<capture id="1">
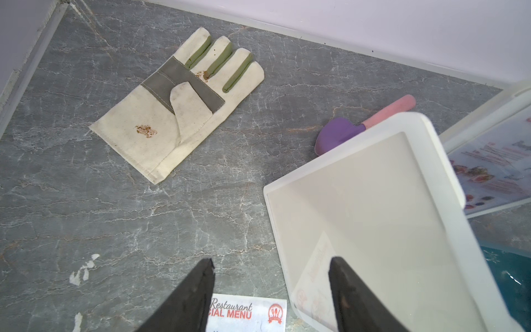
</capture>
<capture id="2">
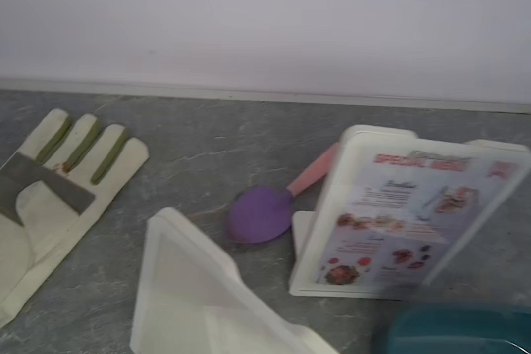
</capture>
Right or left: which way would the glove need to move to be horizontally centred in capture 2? right
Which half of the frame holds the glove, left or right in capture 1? left
